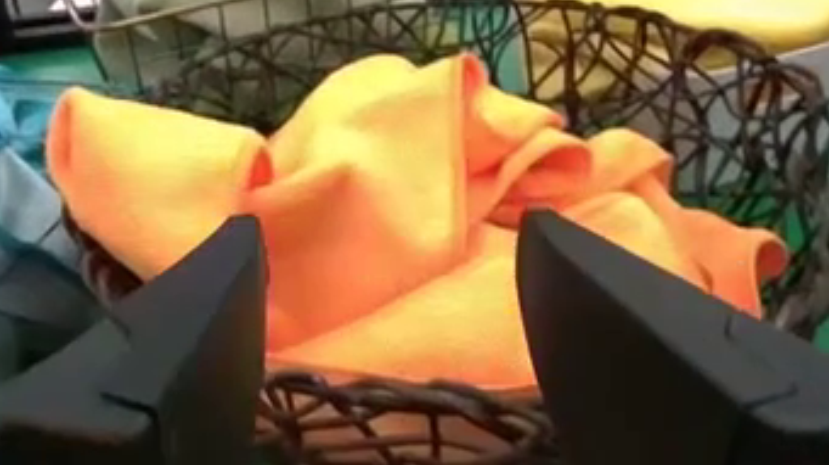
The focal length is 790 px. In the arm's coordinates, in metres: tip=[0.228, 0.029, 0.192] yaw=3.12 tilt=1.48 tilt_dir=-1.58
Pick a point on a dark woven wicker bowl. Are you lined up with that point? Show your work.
Dark woven wicker bowl: at (407, 446)
Spot straight below the gripper: below the image
Gap right in the image ≈ 0.003 m
Gap up in the image ≈ 0.070 m
Image right, in the arm's axes = (cos(yaw), sin(yaw)) = (cos(3.12), sin(3.12)) = (-1.000, 0.022)
Image up, in the arm's axes = (-sin(yaw), cos(yaw)) = (-0.022, -1.000)
Move = gap right × image right + gap up × image up = 0.003 × (-1.000, 0.022) + 0.070 × (-0.022, -1.000) = (-0.005, -0.070) m
Goal = tip + move = (0.228, 0.029) + (-0.005, -0.070) = (0.223, -0.041) m
Distance to move = √((-0.005)² + (-0.070)²) = 0.070 m
Lined up (within 0.02 m)? 0.070 ≥ 0.02, so no
